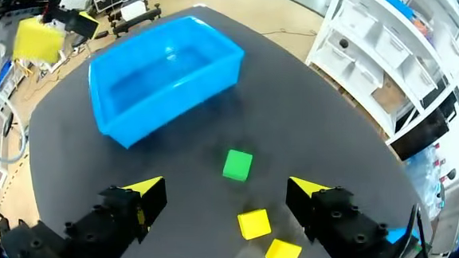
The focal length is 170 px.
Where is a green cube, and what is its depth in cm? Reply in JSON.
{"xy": [237, 165], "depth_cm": 19.1}
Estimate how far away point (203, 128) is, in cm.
24.2
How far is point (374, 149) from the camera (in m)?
0.239
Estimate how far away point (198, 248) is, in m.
0.161
